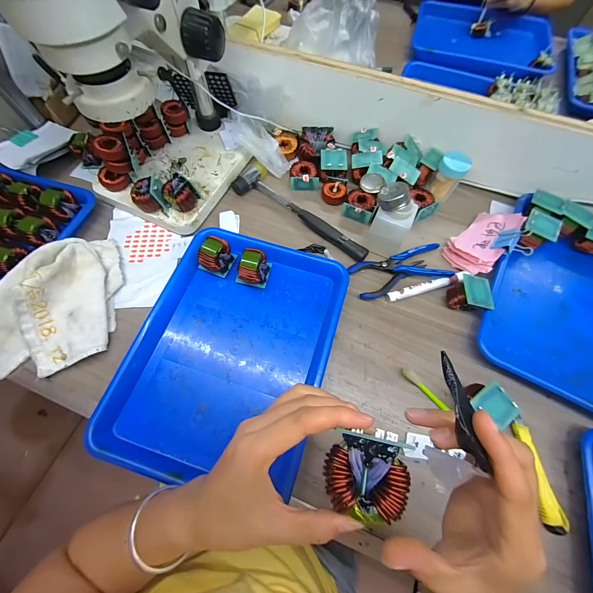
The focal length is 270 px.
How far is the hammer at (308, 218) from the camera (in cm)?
46.6
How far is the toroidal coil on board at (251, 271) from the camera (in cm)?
40.4
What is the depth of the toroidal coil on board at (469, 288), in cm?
39.5
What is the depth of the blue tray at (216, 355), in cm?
37.5
